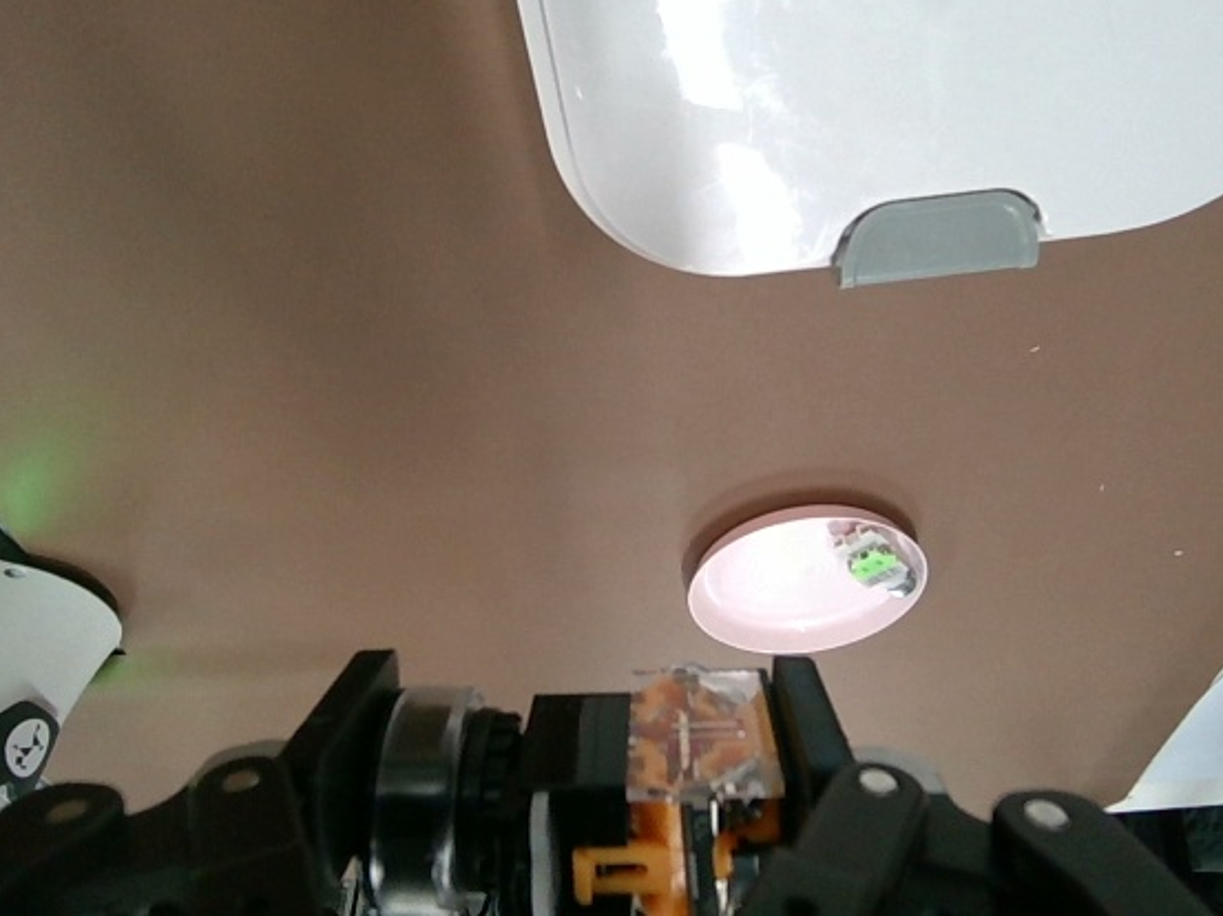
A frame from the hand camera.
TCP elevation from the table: 305 millimetres.
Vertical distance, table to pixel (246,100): 0 millimetres.
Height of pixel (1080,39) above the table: 153 millimetres.
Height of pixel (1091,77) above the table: 153 millimetres.
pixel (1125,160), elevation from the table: 154 millimetres.
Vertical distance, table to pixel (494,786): 328 millimetres.
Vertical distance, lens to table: 381 millimetres.
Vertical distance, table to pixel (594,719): 319 millimetres.
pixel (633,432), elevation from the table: 0 millimetres.
